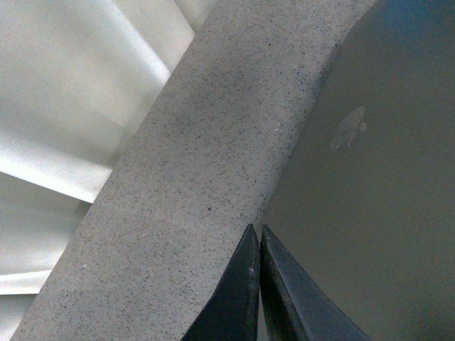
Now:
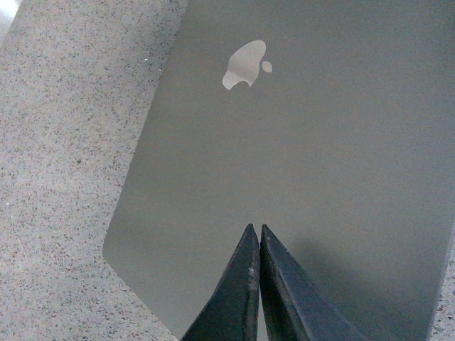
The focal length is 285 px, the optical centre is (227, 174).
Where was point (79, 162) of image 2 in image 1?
[209, 209]
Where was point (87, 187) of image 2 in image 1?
[215, 232]
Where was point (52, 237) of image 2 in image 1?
[180, 271]
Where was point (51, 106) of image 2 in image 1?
[189, 158]
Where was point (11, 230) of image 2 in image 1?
[145, 258]
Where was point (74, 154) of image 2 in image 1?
[205, 202]
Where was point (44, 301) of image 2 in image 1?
[167, 327]
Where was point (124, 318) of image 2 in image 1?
out of view
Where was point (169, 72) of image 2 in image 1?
[299, 143]
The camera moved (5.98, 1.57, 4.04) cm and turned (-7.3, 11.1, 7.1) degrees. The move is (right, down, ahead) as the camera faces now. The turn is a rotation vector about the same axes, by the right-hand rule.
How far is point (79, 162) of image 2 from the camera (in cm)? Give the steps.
Same point in image 1: (209, 209)
Lens distortion: small
With the camera's turn undone = (209, 209) rotated by (7.3, -11.1, -7.1) degrees = (155, 178)
Disparity in x = 155 − 79 = 76 px
Pixels from centre = 155 − 227 = -72 px
Depth = (focal length × move right − pixels from centre × move ahead) ÷ disparity = (285 × 5.98 − (-72) × 4.04) ÷ 76 = (1704.3 − (-290.88)) ÷ 76 = 1995.18 ÷ 76 = 26.3 cm
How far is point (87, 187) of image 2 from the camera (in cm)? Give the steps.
Same point in image 1: (215, 232)
Lens distortion: small
With the camera's turn undone = (215, 232) rotated by (7.3, -11.1, -7.1) degrees = (164, 200)
Disparity in x = 164 − 87 = 77 px
Pixels from centre = 164 − 227 = -63 px
Depth = (focal length × move right − pixels from centre × move ahead) ÷ disparity = (285 × 5.98 − (-63) × 4.04) ÷ 77 = (1704.3 − (-254.52)) ÷ 77 = 1958.82 ÷ 77 = 25.4 cm
